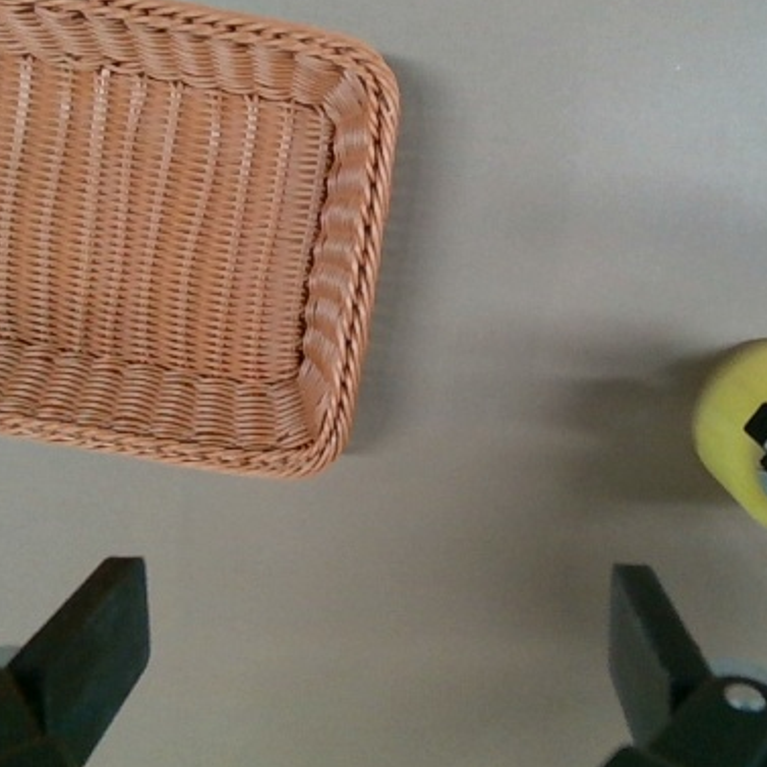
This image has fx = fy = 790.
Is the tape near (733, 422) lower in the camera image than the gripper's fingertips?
No.
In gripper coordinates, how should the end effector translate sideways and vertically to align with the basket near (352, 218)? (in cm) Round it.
It's 3 cm left and 9 cm up.
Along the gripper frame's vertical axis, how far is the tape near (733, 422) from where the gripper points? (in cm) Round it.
Shift 3 cm down.
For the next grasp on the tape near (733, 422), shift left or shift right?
That's right.
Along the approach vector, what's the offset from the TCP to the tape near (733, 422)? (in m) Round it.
The tape near (733, 422) is 0.31 m ahead.
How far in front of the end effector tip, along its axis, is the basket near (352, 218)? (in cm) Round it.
27 cm ahead.
